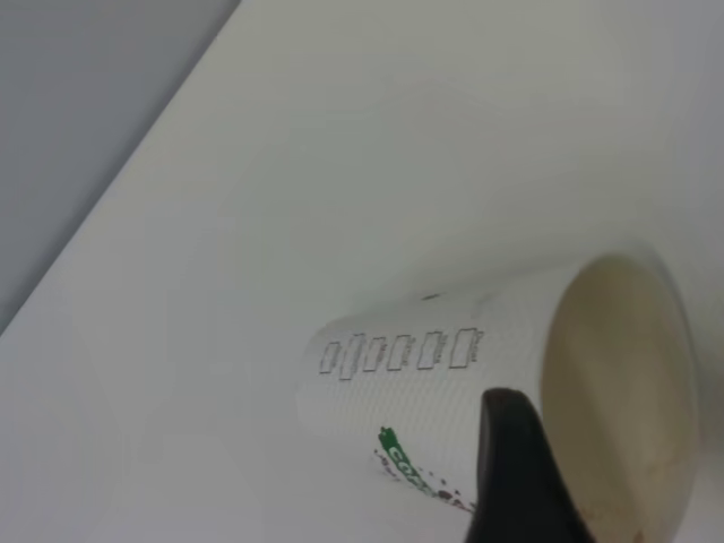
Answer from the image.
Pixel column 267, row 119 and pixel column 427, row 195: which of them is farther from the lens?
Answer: Pixel column 267, row 119.
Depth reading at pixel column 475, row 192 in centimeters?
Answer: About 29.4 cm.
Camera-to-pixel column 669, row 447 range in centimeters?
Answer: About 20.8 cm.
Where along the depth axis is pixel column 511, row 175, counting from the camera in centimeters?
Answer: About 28.4 cm.
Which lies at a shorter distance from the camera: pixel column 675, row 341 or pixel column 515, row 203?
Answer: Pixel column 675, row 341.
